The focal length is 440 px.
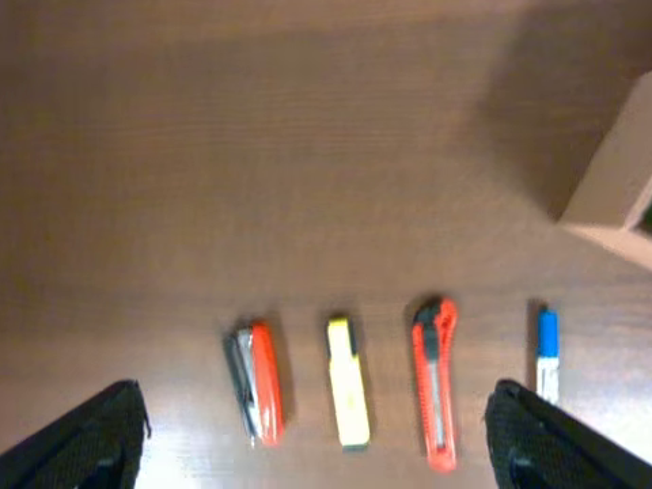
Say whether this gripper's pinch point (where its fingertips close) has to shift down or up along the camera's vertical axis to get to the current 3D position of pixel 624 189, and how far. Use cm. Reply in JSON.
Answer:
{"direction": "up", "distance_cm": 7.0}

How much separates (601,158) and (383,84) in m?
0.185

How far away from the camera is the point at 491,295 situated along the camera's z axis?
37.7 centimetres

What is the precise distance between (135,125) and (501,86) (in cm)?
32.8

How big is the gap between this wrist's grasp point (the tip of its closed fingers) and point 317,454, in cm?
34.9

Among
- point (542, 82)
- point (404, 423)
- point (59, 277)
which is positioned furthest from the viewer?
point (59, 277)

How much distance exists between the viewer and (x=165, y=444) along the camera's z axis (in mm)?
425

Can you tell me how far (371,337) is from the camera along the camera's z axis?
393 mm

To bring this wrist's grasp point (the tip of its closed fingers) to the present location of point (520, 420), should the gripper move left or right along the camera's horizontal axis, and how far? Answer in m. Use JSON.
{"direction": "right", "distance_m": 0.038}

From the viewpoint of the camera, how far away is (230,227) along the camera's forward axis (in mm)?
403

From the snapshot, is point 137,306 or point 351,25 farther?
point 137,306

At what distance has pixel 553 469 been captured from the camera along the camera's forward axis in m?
0.071

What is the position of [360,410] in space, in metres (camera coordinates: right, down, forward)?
(0.030, 0.145, 0.384)

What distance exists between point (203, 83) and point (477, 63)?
0.240 meters

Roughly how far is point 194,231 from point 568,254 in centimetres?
32.7

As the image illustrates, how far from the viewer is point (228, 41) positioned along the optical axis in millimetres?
393

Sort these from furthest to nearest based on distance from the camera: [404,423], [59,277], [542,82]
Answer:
1. [59,277]
2. [404,423]
3. [542,82]

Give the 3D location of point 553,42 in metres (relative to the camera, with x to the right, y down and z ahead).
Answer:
(0.185, -0.165, 0.359)

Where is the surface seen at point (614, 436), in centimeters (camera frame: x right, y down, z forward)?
(24.4, 16.3, 37.1)

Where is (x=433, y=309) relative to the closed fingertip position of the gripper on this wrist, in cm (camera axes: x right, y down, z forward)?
(9.4, 2.1, 28.1)

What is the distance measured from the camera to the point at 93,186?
1.372 ft

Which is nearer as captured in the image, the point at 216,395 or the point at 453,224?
the point at 453,224

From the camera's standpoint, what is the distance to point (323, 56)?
0.383 m

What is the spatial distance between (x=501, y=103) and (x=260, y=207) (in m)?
0.224

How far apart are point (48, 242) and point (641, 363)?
0.549m

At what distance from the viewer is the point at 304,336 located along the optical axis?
1.313ft

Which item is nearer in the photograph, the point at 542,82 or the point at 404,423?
the point at 542,82
